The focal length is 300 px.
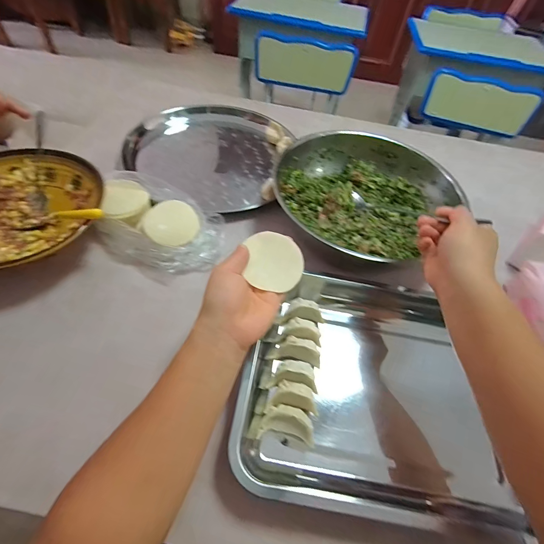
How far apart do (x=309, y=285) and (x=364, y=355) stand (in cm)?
19.1

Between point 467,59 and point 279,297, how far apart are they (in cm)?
152.8

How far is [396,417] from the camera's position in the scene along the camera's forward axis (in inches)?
18.59

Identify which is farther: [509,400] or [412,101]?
[412,101]

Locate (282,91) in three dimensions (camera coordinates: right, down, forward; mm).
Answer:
(66, -1179, 1966)

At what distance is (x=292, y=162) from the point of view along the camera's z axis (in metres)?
0.541

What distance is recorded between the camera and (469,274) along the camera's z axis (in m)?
0.285

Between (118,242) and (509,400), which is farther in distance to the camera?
(118,242)

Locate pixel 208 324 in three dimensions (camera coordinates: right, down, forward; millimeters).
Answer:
(-59, 49, 279)

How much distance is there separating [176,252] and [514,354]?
1.318 ft

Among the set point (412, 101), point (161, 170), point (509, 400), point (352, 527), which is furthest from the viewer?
point (412, 101)

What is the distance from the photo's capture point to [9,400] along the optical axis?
341 mm

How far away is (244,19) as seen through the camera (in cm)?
135.0

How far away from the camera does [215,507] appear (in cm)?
29.6

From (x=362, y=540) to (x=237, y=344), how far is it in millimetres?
215

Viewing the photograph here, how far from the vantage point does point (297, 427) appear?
1.051ft

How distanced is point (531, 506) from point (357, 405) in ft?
0.940

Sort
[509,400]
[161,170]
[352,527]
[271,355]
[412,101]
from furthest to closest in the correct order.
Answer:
[412,101]
[161,170]
[271,355]
[352,527]
[509,400]

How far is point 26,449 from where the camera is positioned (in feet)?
1.024

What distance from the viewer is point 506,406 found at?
244 millimetres

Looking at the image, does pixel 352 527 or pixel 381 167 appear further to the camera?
pixel 381 167

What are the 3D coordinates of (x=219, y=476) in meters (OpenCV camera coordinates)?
(-0.055, 0.211, 0.311)

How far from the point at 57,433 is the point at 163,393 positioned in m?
0.165
